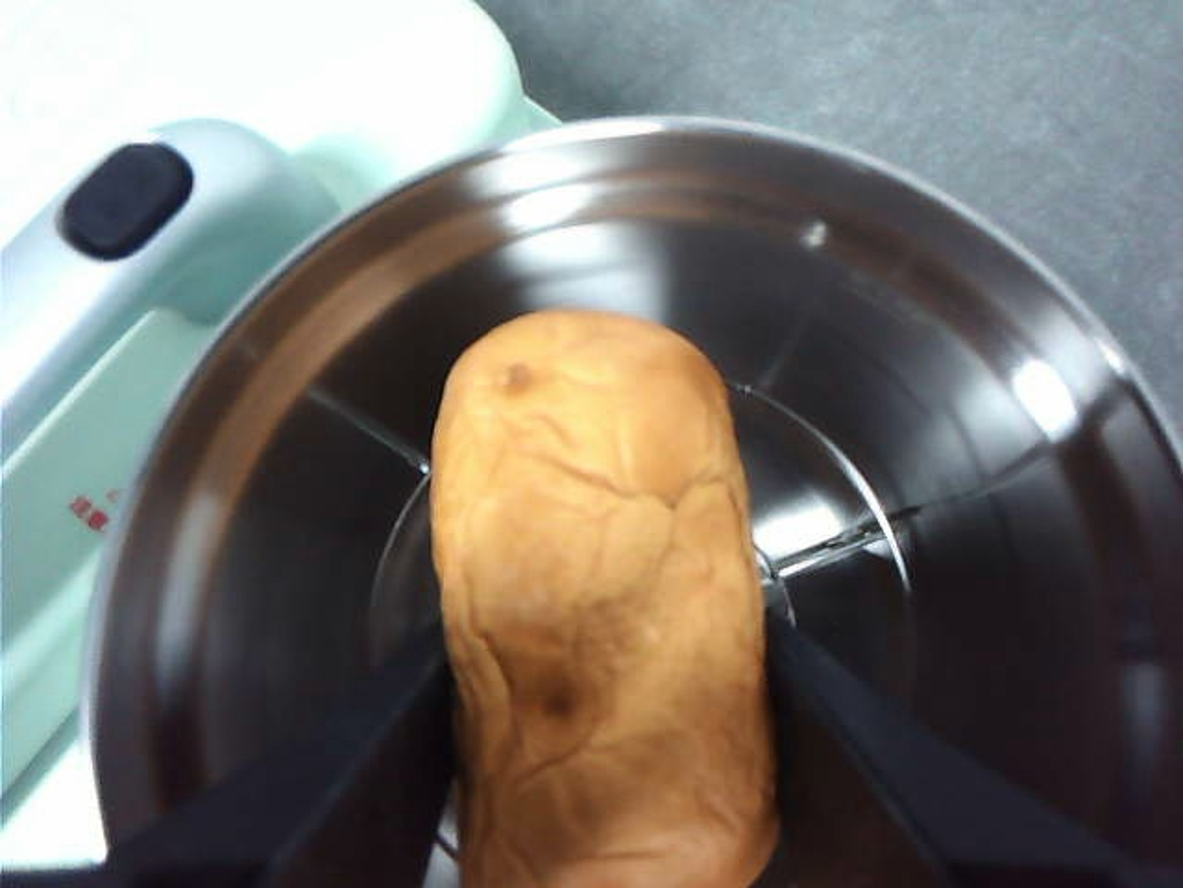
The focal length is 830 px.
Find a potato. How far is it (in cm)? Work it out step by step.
Position in the image: (597, 557)
Endpoints: (442, 613), (761, 591)
Span in pixels = sqrt((761 - 442)^2 + (613 - 591)^2) = 320 px
Physical span: about 4.0 cm
Distance from the camera = focal length * physical span / span in pixels = 830 * 4.0 / 320 = 10.4 cm
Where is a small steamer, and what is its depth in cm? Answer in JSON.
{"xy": [206, 461], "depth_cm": 12.3}
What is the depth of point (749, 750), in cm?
9.9
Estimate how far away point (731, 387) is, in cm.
16.7
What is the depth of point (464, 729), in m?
0.102
